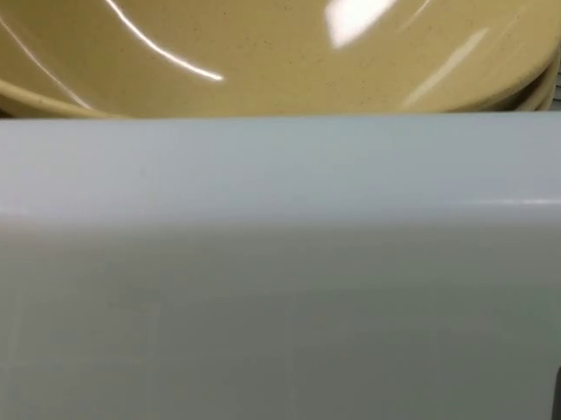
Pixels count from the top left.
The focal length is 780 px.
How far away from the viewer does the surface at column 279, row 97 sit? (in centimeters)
approximately 35.1 cm
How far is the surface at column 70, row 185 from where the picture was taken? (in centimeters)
approximately 13.6 cm
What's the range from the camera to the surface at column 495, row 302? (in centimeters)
approximately 14.5 cm
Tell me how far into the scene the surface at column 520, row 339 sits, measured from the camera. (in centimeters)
approximately 15.8 cm
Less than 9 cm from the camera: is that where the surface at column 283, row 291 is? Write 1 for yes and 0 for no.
0
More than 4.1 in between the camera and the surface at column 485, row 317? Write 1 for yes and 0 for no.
1
